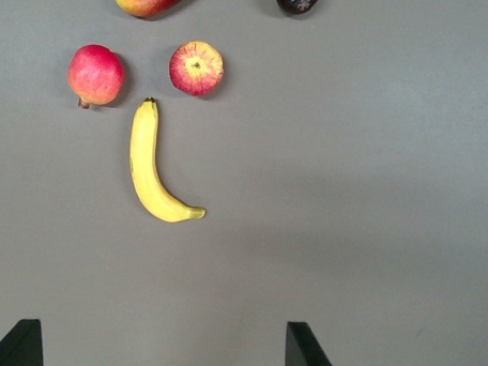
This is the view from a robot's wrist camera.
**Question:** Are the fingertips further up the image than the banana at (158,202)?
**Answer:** No.

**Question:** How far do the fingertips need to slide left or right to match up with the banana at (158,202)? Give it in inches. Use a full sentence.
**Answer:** The off-center distance of the banana at (158,202) from the gripper centerline is 1.4 in to the left.

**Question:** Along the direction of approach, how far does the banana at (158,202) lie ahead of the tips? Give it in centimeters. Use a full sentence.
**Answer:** To be level with the banana at (158,202), the gripper must still advance 44.5 cm.

